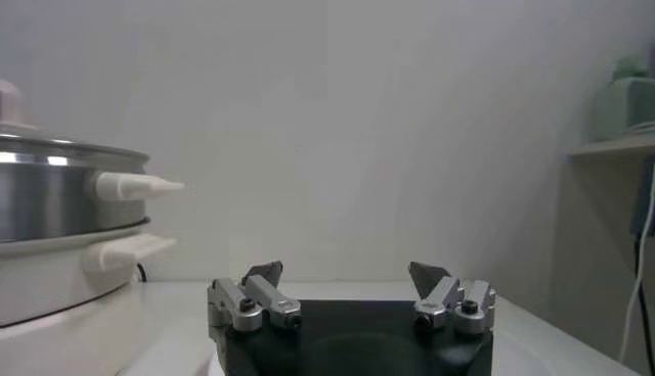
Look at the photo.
Distance of the spot at (638, 254) from the lens?
Answer:
48.0 cm from the camera.
Depth of the spot at (247, 231) from the viewer?
Answer:
It's about 65.1 cm away.
How much farther away does the spot at (624, 177) sit than the spot at (11, 256)?
Answer:
48.3 cm farther.
From where this photo was taken, how far away is the spot at (582, 220)?
Answer:
Maybe 71.0 cm.
